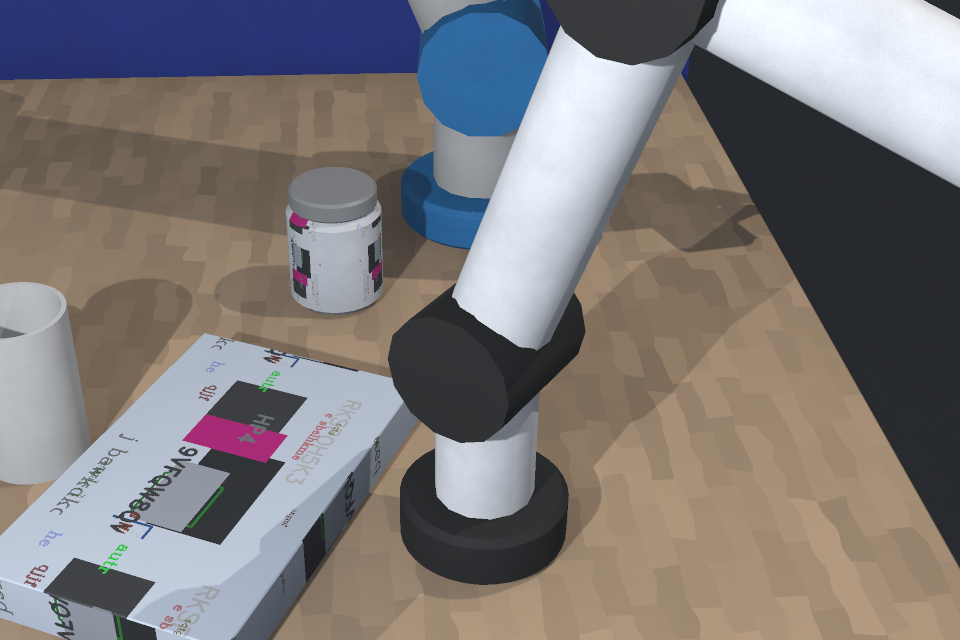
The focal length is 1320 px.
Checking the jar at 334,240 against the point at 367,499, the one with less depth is the point at 367,499.
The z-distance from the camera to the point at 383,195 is 116 centimetres.
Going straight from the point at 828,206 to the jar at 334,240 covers 235 centimetres.
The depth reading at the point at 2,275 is 103 centimetres.
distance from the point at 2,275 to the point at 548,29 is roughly 62 centimetres
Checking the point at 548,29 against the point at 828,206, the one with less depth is the point at 548,29.
